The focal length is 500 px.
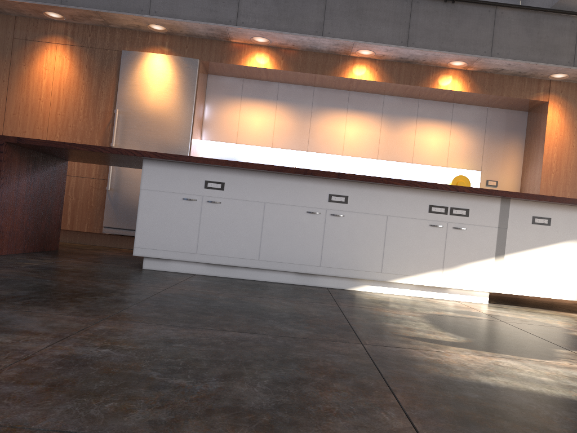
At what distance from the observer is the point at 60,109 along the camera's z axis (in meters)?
6.17

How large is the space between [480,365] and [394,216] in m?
2.29

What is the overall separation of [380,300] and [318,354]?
1930mm

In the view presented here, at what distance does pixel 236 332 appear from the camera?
2112 mm

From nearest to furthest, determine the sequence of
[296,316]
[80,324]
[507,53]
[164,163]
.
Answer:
1. [80,324]
2. [296,316]
3. [164,163]
4. [507,53]

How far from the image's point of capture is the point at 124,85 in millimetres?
6152

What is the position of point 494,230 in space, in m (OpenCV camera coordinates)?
(1.57, 0.02, 4.23)

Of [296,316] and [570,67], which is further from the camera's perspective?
[570,67]

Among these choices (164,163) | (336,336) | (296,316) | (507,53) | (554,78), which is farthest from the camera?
(554,78)

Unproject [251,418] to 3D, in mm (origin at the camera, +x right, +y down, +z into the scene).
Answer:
(-140, 457, 1194)

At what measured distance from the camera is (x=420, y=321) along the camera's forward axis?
2.93 metres

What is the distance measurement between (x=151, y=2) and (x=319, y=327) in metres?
4.88

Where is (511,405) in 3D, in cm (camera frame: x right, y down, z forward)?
(61, 54, 152)

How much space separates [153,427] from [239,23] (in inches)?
215

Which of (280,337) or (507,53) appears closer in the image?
(280,337)

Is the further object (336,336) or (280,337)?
(336,336)

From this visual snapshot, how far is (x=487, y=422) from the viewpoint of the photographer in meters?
1.34

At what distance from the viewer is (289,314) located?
8.89 ft

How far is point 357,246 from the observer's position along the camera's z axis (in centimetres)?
418

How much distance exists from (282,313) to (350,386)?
122 cm

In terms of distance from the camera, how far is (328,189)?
418 cm

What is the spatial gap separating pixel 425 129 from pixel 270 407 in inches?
242

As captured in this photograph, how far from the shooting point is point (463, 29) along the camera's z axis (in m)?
5.87
